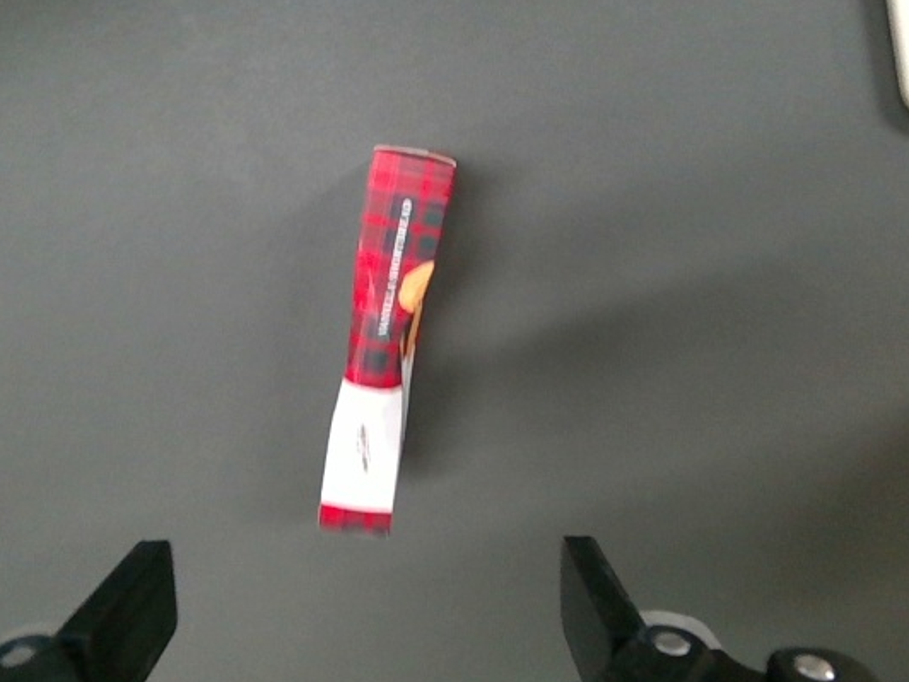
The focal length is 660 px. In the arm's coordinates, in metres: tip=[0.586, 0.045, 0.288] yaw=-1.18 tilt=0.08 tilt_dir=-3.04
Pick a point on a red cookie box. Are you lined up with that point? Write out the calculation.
Red cookie box: pixel (387, 347)
Where the gripper would land: (393, 352)
Offset right in the image: about -0.002 m
Offset up in the image: about 0.002 m
Image right, in the arm's axes = (cos(yaw), sin(yaw)) = (cos(-1.18), sin(-1.18)) = (0.381, -0.925)
Image up, in the arm's axes = (-sin(yaw), cos(yaw)) = (0.925, 0.381)
Move = offset right * image right + offset up * image up = -0.002 * (0.381, -0.925) + 0.002 * (0.925, 0.381) = (0.001, 0.003) m
New position = tip + move = (0.586, 0.045) + (0.001, 0.003) = (0.587, 0.048) m
Distance to move = sqrt(0.001^2 + 0.003^2) = 0.003 m
Lined up (within 0.02 m)? 0.003 < 0.02, so yes
